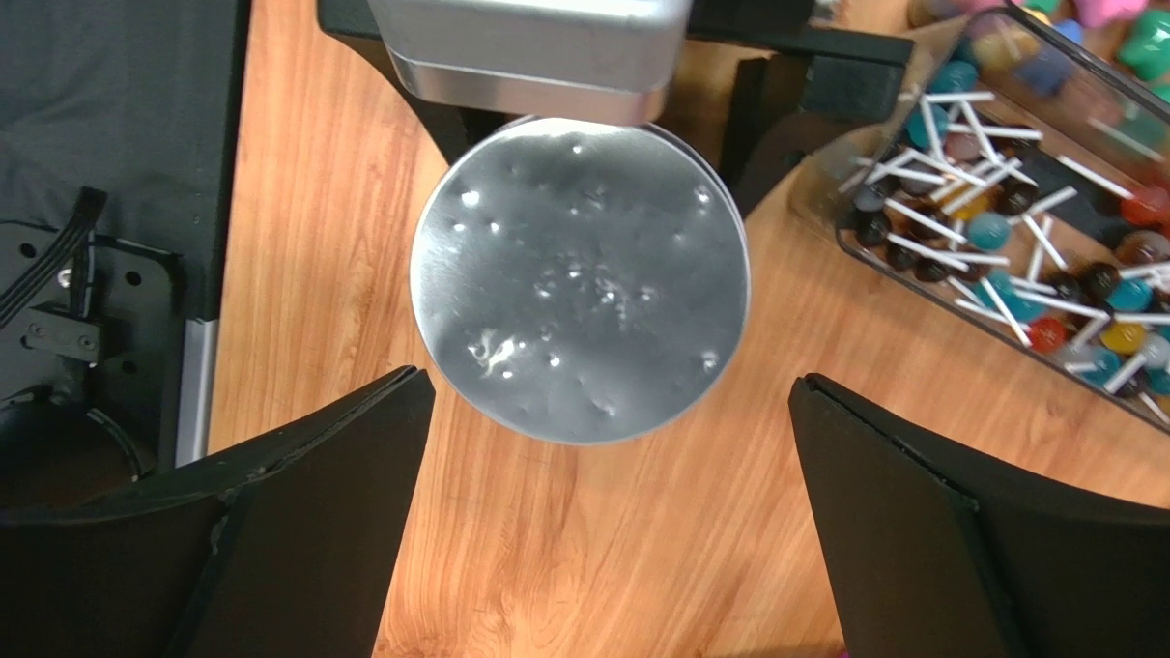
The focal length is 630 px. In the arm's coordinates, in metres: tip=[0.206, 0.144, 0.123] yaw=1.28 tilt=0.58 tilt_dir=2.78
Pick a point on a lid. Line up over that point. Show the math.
Lid: at (581, 276)
Spot straight below the gripper: (606, 375)
Offset right in the picture ~ -0.006 m
Offset up in the picture ~ 0.025 m
Picture right, in the arm's axes = (cos(yaw), sin(yaw)) = (cos(1.28), sin(1.28)) = (0.287, 0.958)
Picture up, in the arm's axes = (-sin(yaw), cos(yaw)) = (-0.958, 0.287)
Move = offset right * picture right + offset up * picture up = -0.006 * (0.287, 0.958) + 0.025 * (-0.958, 0.287) = (-0.026, 0.001) m
New position = tip + move = (0.206, 0.144) + (-0.026, 0.001) = (0.180, 0.145) m
Length of the move = sqrt((-0.026)**2 + 0.001**2) = 0.026 m
Lined up before moving (within 0.02 m)? 0.026 >= 0.02, so no
